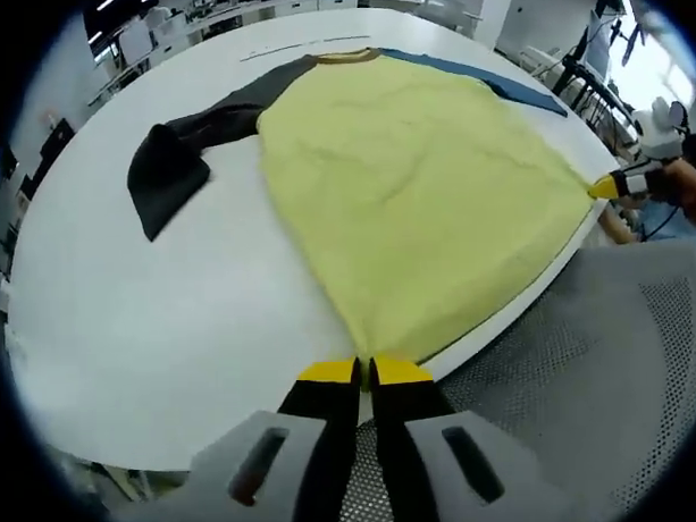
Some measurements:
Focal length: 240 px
(1) Tell me the distance from the viewpoint to the yellow shirt seen at (409,195).
1) 17.0 centimeters 2) 36.9 centimeters
Solution: 1) 17.0 centimeters
(2) Tell me the distance from the viewpoint to the spot at pixel (239,192).
1) 18.2 centimeters 2) 11.8 centimeters
Solution: 1) 18.2 centimeters
(3) Tell me the distance from the viewpoint to the spot at pixel (358,233).
1) 8.6 centimeters 2) 29.0 centimeters 3) 15.8 centimeters 4) 53.3 centimeters
Solution: 3) 15.8 centimeters
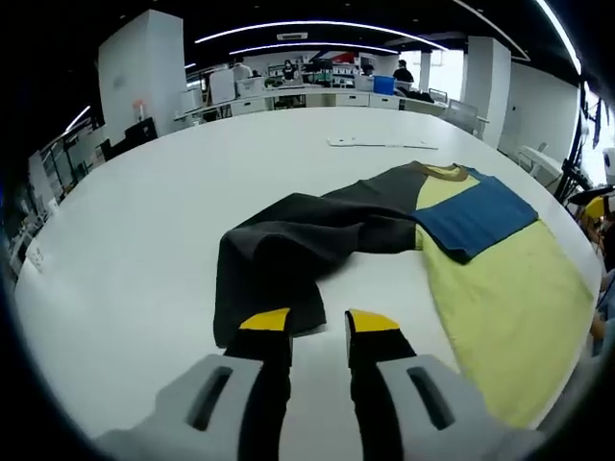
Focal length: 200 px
(4) Tell me the distance from the viewpoint to the spot at pixel (185,247).
1) 9.2 centimeters 2) 19.9 centimeters
Solution: 2) 19.9 centimeters
(5) Tell me the distance from the viewpoint to the spot at pixel (307,316).
1) 14.2 centimeters 2) 7.8 centimeters 3) 46.4 centimeters 4) 25.7 centimeters
Solution: 1) 14.2 centimeters
(6) Tell me the distance from the viewpoint to the spot at pixel (162,310).
1) 5.6 centimeters 2) 8.8 centimeters 3) 3.6 centimeters 4) 13.7 centimeters
Solution: 4) 13.7 centimeters
